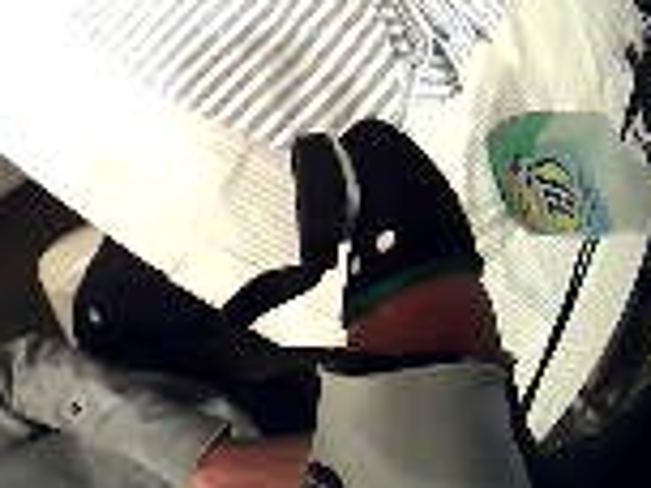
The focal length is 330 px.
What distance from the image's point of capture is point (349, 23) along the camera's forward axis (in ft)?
0.686

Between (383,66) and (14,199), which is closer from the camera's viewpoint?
(383,66)

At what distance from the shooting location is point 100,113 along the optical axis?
0.647 ft

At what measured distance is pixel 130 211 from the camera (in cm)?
22.9

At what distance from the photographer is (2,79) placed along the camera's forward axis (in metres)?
0.161

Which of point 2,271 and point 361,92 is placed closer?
point 361,92

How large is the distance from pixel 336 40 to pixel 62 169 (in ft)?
0.782

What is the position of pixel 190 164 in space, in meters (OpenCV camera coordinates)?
(-0.096, -0.056, 0.227)

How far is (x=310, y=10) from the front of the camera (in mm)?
203

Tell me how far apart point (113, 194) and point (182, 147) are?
6.9cm

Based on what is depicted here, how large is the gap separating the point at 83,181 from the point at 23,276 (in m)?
0.903

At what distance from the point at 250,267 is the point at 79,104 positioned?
191mm

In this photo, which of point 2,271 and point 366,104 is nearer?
point 366,104

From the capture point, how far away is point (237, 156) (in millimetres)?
234

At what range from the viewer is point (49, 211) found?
71.0cm

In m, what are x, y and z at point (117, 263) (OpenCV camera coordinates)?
(-0.287, 0.044, 0.428)

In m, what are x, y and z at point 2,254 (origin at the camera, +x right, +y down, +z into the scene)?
(-0.944, 0.120, 0.715)

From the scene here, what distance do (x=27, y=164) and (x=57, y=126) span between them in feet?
0.156

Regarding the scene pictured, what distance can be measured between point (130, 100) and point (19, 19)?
0.463 feet

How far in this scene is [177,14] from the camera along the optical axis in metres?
0.185

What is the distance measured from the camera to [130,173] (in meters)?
0.219
